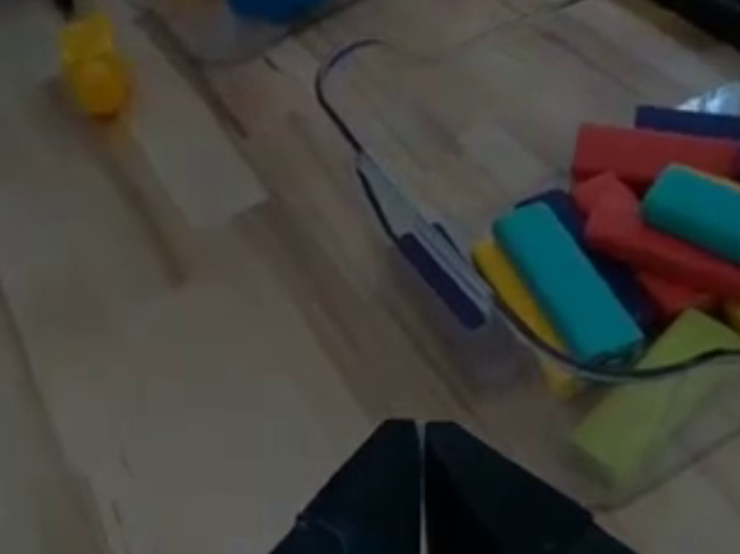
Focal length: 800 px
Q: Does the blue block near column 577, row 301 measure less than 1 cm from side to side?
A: Nope.
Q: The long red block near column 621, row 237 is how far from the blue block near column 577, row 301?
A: 38 mm.
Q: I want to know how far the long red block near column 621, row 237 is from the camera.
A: 310 mm.
